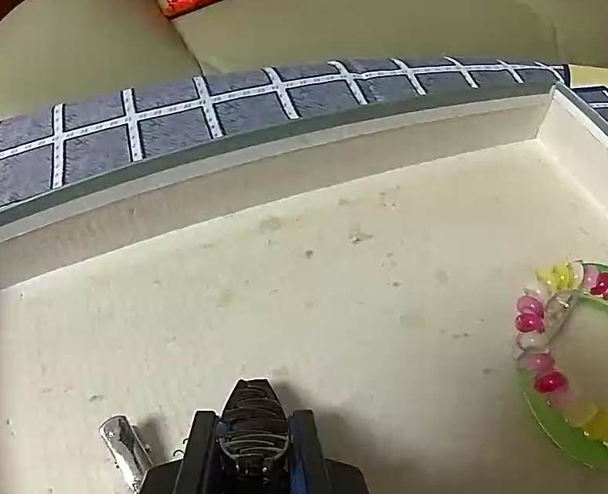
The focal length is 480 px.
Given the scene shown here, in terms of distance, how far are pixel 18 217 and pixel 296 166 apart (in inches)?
3.97

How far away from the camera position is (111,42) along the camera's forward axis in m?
0.441

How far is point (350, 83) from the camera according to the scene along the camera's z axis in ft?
0.840

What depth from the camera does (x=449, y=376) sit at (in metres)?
0.141

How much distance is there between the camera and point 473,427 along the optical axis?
0.130 meters

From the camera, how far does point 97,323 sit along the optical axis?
0.148 metres

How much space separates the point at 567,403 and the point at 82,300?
162mm

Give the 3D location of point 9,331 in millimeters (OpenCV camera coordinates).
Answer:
(-102, 27, 144)

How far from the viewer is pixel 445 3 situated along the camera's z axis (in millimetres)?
565

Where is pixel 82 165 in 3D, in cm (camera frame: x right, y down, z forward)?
(-10.4, -4.1, 21.1)

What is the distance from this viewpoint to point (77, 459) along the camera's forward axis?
11.7 centimetres

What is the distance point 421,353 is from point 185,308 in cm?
7.7

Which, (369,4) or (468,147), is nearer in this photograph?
(468,147)

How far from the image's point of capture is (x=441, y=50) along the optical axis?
505 mm

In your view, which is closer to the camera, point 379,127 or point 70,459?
point 70,459

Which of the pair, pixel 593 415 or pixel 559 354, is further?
pixel 559 354

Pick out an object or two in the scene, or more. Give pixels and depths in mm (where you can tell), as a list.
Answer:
- shallow cream tray [110,244]: 164 mm
- green bangle [565,433]
- small silver clip [126,444]: 116 mm

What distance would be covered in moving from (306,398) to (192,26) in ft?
1.804
